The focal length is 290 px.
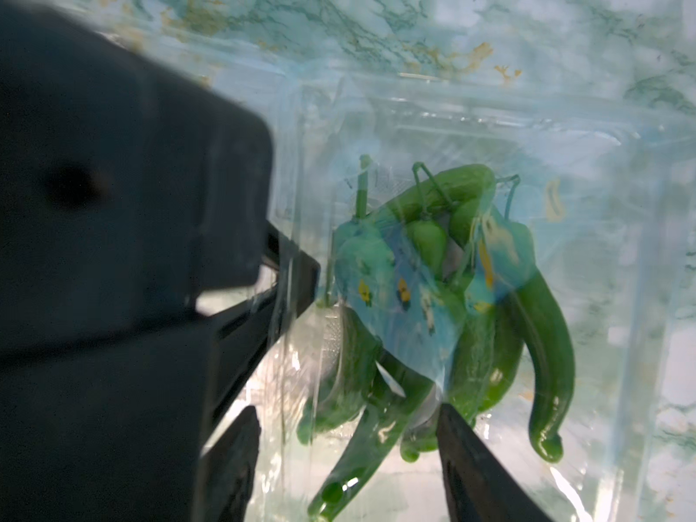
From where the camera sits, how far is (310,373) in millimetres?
155

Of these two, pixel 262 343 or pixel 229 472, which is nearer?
pixel 229 472

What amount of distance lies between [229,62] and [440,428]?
0.176 meters

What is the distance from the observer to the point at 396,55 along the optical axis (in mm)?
150

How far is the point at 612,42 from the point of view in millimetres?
159

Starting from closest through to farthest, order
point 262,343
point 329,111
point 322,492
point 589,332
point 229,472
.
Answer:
point 229,472, point 262,343, point 322,492, point 329,111, point 589,332

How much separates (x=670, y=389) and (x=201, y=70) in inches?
12.05

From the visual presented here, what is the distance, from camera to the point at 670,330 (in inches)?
6.82

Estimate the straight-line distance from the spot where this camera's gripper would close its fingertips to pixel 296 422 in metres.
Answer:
0.075

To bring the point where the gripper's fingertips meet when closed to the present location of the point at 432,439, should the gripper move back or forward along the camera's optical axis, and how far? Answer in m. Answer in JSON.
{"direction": "forward", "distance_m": 0.027}

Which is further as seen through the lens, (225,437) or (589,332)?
(589,332)

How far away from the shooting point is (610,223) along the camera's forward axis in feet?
0.543

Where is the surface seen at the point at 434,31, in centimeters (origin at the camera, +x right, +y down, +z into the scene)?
(4.4, -11.0, 15.1)

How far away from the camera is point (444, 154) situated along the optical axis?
0.155 metres

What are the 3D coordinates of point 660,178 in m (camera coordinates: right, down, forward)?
(0.172, -0.042, 0.166)

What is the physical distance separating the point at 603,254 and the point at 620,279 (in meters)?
0.017

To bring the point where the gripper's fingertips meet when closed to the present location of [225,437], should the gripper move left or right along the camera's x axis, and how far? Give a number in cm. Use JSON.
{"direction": "left", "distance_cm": 2.9}

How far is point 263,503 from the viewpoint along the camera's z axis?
0.161 meters

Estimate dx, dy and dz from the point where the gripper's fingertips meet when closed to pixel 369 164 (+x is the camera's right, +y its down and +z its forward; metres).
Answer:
(0.014, -0.096, 0.057)

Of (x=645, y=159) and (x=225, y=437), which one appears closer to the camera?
(x=225, y=437)

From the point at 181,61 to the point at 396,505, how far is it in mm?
249

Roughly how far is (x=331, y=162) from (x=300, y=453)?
148mm

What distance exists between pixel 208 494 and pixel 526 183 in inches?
7.10

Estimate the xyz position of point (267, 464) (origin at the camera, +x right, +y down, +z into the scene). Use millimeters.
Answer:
(-44, 104, 160)

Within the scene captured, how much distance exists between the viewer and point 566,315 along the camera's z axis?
16.7 cm

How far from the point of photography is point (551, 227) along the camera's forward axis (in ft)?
0.535

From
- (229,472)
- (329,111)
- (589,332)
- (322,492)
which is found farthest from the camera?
(589,332)
